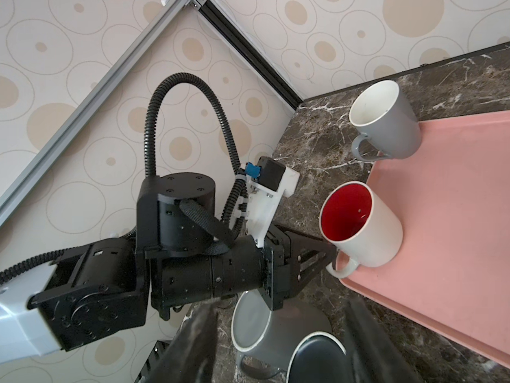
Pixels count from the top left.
If a line-scan sensor read this frame column by column starting from the left edge, which would it capture first, the white mug @ (368, 236) or the handle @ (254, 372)?
(a) the white mug (b) the handle
(b)
Which half of a mirrored copy of this photo contains the grey mug @ (400, 135), left or right?
(a) left (b) right
(a)
To drag a selection box from the center of the grey mug @ (400, 135) to the center of the handle in top-origin pixel coordinates, would the y displacement be positive or negative?
(a) positive (b) negative
(a)
Copying the photo's arrangement of the handle and the grey mug @ (400, 135) onto a shelf, which side would the handle occupy, left or right?
(a) right (b) left
(b)
After turning the picture upside down, would the handle end up nearer the top edge than the grey mug @ (400, 135)?
(a) yes (b) no
(a)
Compared with panning right, does panning the camera left carry less or more chance of the white mug @ (368, 236) blocking the middle of the view?
(a) less (b) more
(a)
